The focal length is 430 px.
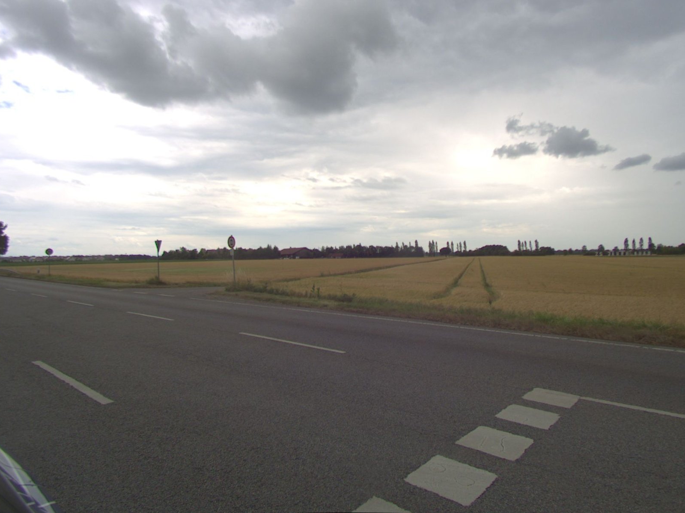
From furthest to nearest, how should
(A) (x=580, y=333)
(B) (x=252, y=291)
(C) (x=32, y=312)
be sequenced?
(B) (x=252, y=291) → (C) (x=32, y=312) → (A) (x=580, y=333)

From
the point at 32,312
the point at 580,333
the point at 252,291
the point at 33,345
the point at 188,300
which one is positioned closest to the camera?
the point at 33,345

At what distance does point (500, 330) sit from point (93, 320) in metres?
9.93

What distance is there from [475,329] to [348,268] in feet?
203

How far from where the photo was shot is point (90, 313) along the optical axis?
12.7 m

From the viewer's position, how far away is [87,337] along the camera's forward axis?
28.0 feet

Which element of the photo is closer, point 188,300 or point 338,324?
point 338,324

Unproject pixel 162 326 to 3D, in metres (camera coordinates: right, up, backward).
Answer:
(-4.18, -1.58, -10.03)

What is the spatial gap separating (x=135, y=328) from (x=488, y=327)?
311 inches

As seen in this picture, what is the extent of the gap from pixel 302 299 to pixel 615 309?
11.3 m

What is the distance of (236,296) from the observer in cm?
1918

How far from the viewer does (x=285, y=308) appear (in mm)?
14857

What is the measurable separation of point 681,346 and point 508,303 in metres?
8.20

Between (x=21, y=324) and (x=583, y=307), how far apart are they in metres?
15.9

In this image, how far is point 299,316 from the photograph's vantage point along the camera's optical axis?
39.2ft

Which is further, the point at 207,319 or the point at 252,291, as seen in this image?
the point at 252,291

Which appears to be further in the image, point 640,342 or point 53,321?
point 53,321

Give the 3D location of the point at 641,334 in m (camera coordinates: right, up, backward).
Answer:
(5.64, -1.43, -7.93)

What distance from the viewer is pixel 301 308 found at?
14954mm

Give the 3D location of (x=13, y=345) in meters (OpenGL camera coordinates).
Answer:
(-5.87, -1.55, -7.76)

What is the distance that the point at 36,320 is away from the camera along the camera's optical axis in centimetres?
1119

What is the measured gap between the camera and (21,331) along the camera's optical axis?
934 centimetres

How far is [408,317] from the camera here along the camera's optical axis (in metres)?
11.6
